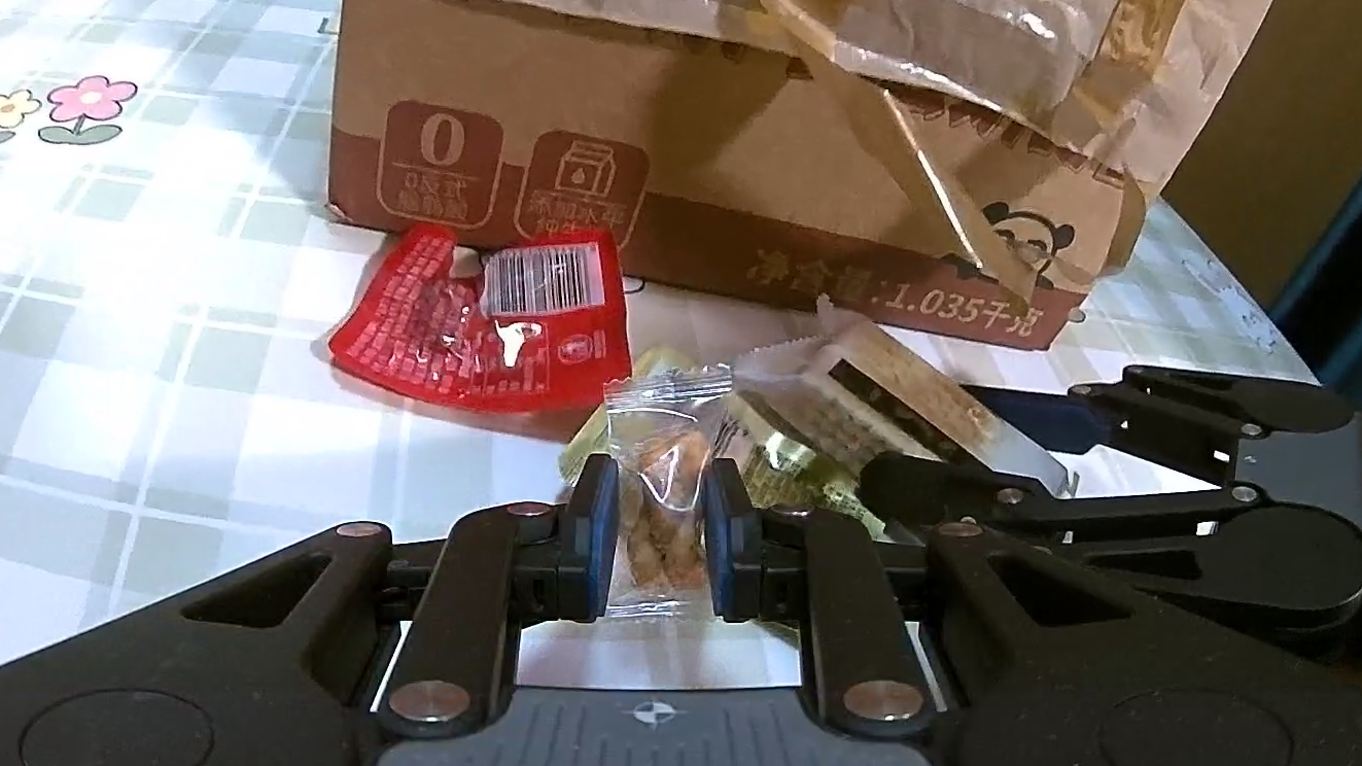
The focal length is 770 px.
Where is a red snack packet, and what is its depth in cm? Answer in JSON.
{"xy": [524, 337], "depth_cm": 21.4}
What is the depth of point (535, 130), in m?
0.216
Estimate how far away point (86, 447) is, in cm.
15.0
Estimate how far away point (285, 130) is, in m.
0.266
